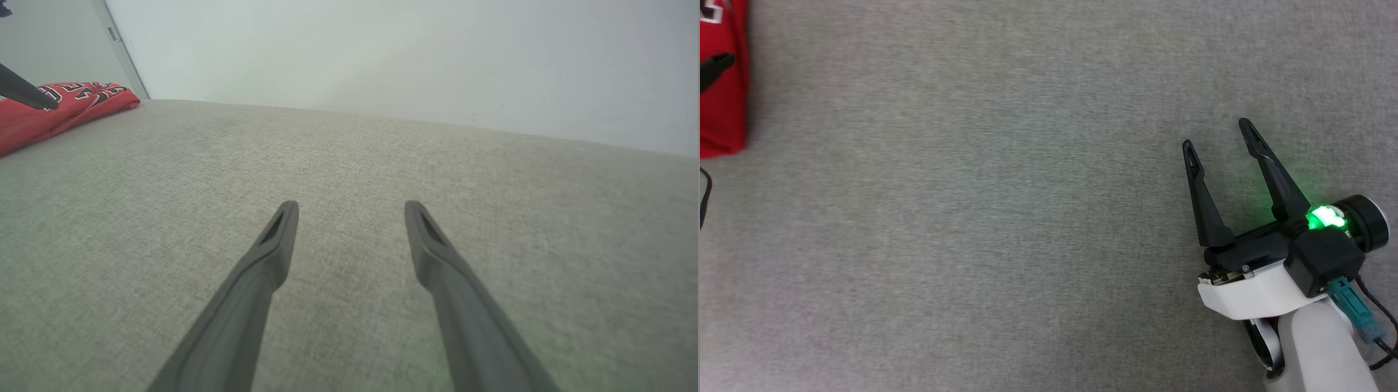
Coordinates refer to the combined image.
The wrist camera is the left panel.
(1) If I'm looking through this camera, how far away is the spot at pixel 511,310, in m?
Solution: The camera is 0.096 metres from the spot at pixel 511,310.
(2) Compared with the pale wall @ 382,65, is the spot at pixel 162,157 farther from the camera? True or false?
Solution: False
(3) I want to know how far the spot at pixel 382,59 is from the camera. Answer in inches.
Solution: That's 17.3 inches.
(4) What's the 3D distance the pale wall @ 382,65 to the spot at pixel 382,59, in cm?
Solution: Estimated: 1.0 centimetres.
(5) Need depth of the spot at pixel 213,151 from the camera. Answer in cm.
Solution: 22.1 centimetres or so.
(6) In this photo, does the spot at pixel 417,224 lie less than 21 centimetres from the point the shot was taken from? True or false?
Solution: True
